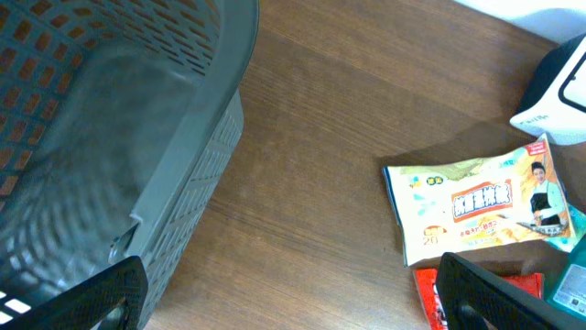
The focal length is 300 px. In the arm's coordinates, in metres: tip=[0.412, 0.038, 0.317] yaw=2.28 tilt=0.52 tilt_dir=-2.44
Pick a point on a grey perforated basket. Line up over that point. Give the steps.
Grey perforated basket: at (123, 68)
Where the gripper would land: (292, 204)
Gap right in the picture ≈ -0.233 m
Gap up in the picture ≈ 0.184 m
Picture right, in the arm's axes = (cos(yaw), sin(yaw)) = (cos(2.28), sin(2.28)) = (-0.651, 0.759)
Picture up, in the arm's axes = (-sin(yaw), cos(yaw)) = (-0.759, -0.651)
Move = gap right * picture right + gap up * picture up = -0.233 * (-0.651, 0.759) + 0.184 * (-0.759, -0.651) = (0.012, -0.297) m
Goal = tip + move = (0.412, 0.038) + (0.012, -0.297) = (0.424, -0.259) m
Distance to move = sqrt(0.012^2 + (-0.297)^2) = 0.297 m
Lined up to begin with (within 0.02 m)? 0.297 >= 0.02, so no
